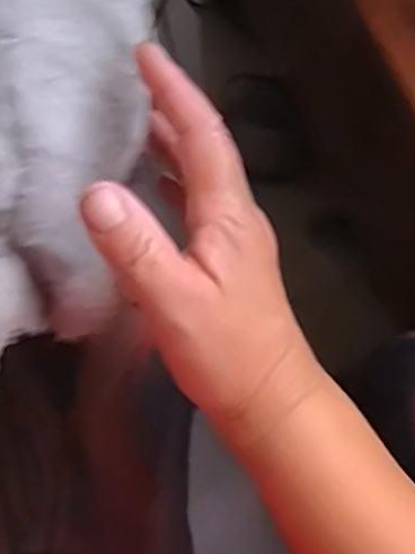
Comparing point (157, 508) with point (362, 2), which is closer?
point (157, 508)

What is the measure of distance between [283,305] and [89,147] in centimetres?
11.3

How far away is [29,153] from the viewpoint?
0.282 m

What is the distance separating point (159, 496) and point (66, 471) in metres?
0.059

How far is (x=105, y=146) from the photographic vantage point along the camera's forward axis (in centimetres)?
30.4

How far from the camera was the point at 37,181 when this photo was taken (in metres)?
0.285

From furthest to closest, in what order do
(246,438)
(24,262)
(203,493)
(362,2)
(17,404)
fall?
(203,493)
(362,2)
(17,404)
(24,262)
(246,438)

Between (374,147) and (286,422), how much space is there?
0.662m

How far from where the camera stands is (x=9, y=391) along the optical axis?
0.421 metres

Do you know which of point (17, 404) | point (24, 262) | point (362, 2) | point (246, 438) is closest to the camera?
point (246, 438)

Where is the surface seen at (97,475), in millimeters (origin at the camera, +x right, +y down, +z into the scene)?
(-64, 117, 401)

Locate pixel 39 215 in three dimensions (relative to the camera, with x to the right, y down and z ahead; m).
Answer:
(-0.073, -0.027, 0.291)

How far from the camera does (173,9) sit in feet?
3.591

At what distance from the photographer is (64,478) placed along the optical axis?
40.0 cm

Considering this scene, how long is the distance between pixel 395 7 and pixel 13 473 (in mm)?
461

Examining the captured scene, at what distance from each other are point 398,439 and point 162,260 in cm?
22.2

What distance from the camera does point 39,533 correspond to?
39.4cm

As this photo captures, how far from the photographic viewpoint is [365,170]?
0.870 meters

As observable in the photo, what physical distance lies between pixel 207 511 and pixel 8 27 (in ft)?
2.233

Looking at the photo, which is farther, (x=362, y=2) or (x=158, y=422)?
(x=362, y=2)

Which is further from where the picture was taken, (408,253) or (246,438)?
(408,253)

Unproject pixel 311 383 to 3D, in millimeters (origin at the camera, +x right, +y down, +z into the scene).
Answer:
(44, 45, 279)

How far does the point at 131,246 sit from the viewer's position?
238 mm
